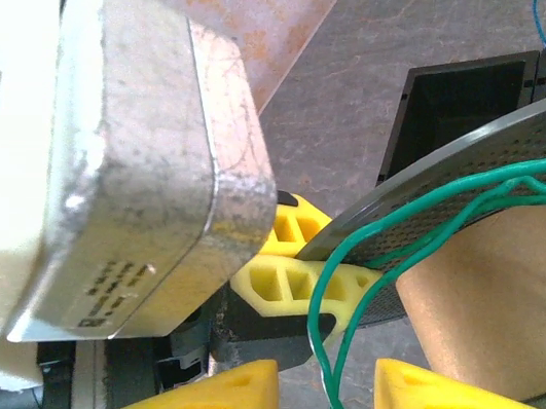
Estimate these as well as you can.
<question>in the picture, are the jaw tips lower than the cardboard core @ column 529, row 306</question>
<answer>Yes</answer>
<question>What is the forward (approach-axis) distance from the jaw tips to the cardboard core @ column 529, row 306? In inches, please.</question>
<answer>1.6 inches</answer>
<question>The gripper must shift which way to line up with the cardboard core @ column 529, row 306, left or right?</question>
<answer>Right</answer>
